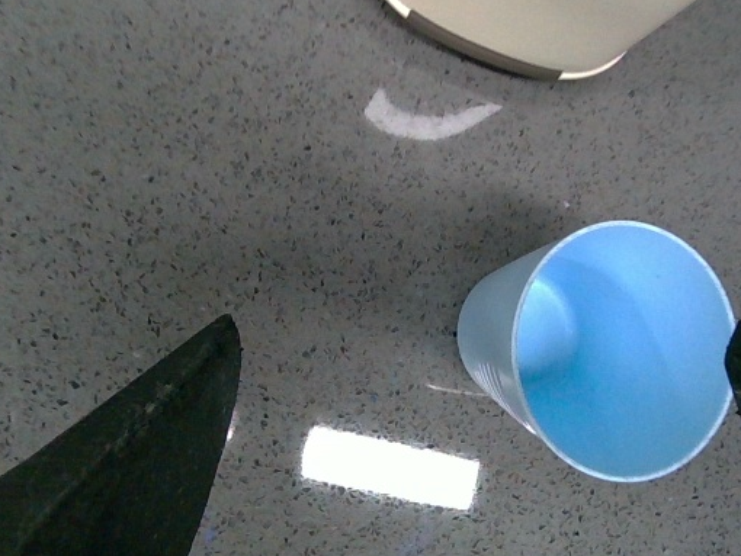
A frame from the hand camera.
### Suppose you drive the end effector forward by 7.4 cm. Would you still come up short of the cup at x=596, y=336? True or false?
true

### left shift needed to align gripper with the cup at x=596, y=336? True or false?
false

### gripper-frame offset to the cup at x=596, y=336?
right: 6.1 cm, down: 8.8 cm and forward: 10.6 cm

